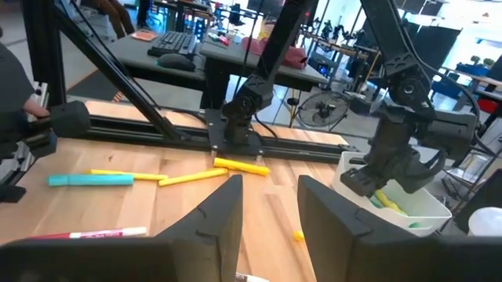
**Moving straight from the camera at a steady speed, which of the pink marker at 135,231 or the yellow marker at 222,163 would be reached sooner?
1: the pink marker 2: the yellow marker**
1

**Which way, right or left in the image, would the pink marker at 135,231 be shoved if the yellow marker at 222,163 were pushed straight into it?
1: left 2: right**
1

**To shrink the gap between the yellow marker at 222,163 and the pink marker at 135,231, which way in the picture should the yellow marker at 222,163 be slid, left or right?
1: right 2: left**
2

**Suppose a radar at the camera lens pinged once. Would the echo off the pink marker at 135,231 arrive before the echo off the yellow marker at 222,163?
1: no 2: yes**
2

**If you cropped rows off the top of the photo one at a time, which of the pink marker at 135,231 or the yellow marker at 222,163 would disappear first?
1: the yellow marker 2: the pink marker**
1

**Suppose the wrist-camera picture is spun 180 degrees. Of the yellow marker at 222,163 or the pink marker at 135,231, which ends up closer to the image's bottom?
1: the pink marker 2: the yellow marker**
2

